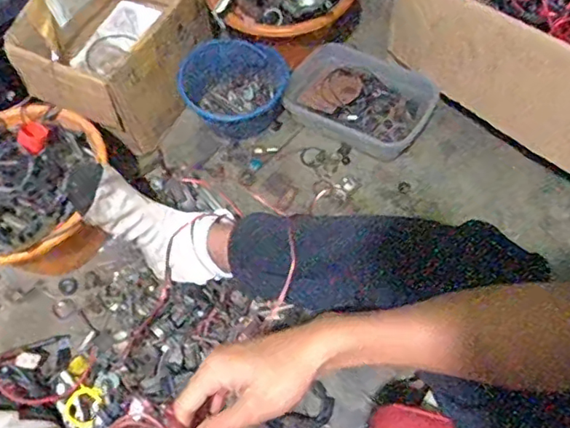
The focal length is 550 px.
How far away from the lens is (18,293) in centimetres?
84.8

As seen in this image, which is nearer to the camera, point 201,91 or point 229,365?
point 229,365

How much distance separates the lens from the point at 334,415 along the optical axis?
759 millimetres

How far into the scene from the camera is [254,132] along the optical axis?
1.003 m

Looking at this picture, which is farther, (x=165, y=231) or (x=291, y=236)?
(x=165, y=231)

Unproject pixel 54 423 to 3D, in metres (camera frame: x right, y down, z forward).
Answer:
(-0.305, 0.277, 0.728)

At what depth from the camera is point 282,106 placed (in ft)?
3.216

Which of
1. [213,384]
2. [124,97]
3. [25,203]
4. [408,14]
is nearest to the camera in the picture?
[213,384]

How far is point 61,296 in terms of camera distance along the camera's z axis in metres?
0.849

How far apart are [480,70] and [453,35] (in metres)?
0.072

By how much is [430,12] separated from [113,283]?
2.187ft

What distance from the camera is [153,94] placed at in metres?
0.897

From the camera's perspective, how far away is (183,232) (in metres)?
0.775

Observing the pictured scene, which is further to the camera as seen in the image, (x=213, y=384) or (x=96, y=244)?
(x=96, y=244)

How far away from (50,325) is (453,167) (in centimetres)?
71.8

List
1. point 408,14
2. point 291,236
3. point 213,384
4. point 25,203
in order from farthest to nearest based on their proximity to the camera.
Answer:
point 408,14
point 25,203
point 291,236
point 213,384

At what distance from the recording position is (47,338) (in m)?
0.816

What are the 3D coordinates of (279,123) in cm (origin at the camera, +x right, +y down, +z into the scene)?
(-1.1, -16.5, 99.5)

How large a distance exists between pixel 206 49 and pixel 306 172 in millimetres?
285

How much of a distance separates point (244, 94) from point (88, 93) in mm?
286

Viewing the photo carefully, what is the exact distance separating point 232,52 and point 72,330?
53.9cm

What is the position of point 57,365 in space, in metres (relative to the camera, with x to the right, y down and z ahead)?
(-0.329, 0.219, 0.796)

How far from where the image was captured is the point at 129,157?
94.0 centimetres
